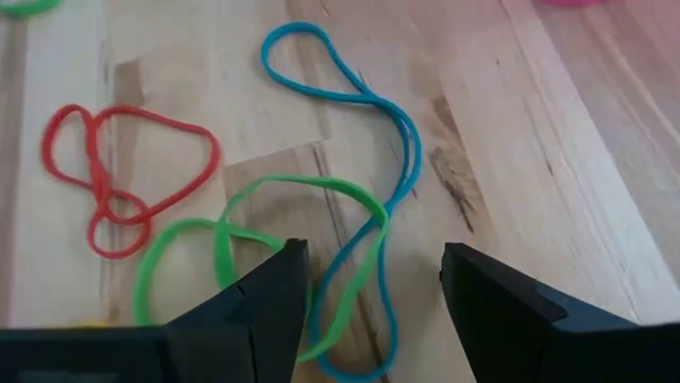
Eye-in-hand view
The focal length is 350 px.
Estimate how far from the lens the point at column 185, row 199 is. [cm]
Depth: 12.8 cm.
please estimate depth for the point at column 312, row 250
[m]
The depth is 0.117 m.
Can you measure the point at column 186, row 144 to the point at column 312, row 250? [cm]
Around 6.7 cm.
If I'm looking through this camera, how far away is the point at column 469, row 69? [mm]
128 mm, roughly.
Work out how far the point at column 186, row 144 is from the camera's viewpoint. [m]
The depth is 0.135 m.
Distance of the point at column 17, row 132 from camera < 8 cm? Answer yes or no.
no
